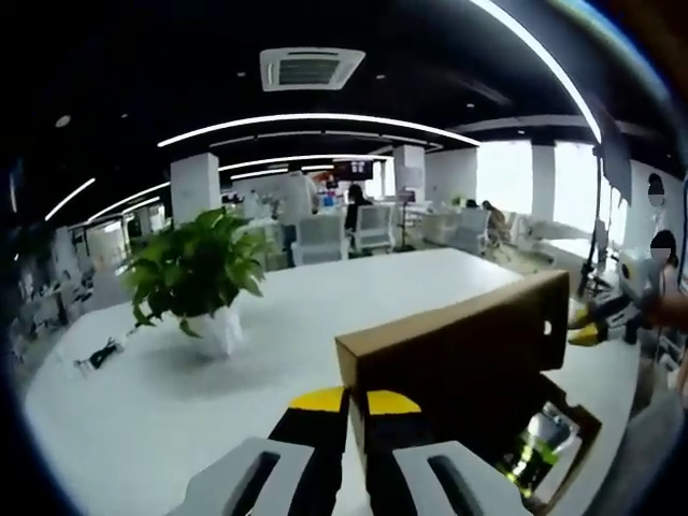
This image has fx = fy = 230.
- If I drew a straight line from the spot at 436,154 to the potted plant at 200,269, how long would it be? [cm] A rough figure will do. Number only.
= 650
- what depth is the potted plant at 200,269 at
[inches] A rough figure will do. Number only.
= 14
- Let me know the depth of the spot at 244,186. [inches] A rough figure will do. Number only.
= 213
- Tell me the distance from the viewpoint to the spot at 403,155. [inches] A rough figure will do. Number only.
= 193
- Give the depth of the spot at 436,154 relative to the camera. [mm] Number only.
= 5245
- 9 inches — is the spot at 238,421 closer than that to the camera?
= no
